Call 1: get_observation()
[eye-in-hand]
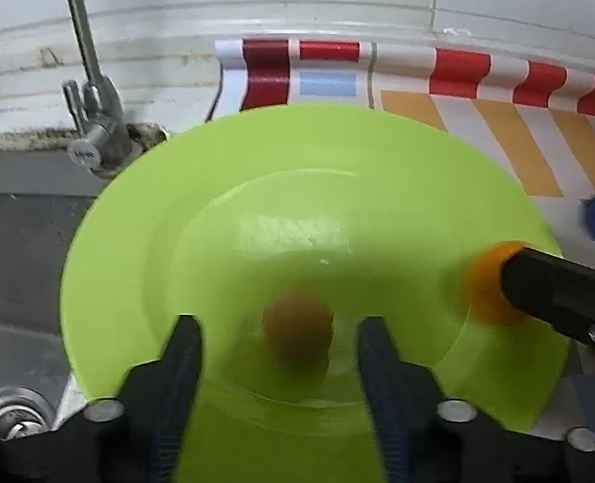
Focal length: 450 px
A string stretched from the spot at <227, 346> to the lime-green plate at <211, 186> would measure 0.090 m.
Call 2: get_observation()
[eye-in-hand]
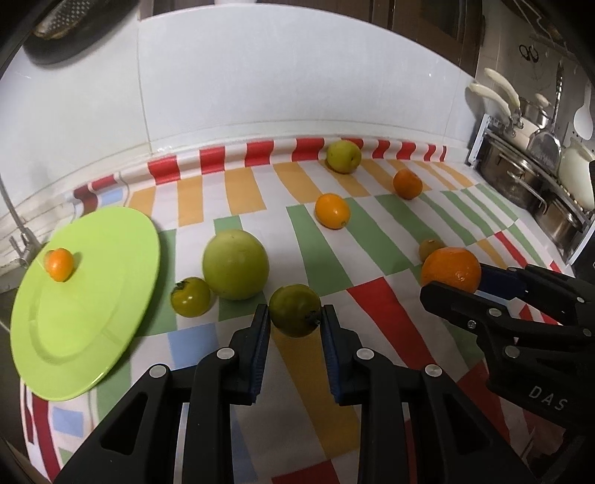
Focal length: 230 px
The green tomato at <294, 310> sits 0.109 m from the camera.
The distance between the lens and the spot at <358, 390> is 0.066 m.
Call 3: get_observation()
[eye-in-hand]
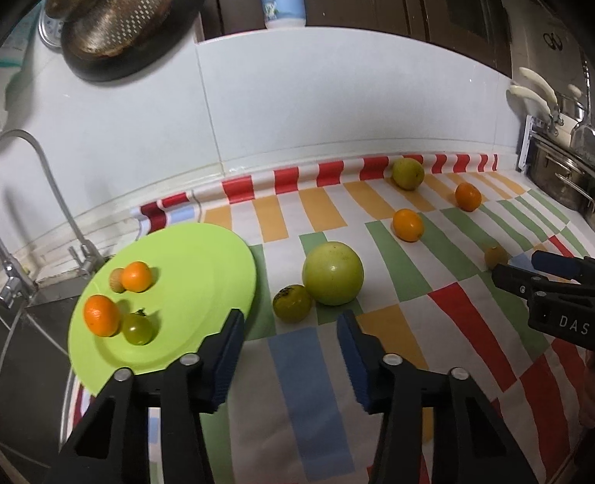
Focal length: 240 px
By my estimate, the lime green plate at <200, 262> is 0.232 m from the camera.
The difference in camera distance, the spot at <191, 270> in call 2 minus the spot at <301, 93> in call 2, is -0.092 m.
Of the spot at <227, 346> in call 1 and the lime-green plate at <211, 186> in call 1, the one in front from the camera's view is the spot at <227, 346> in call 1.
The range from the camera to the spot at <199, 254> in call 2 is 0.192 m.
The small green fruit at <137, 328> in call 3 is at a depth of 0.150 m.
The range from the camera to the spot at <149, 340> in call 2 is 0.132 m.
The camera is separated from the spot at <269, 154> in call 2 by 0.303 m.
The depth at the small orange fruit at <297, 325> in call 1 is 0.153 m.
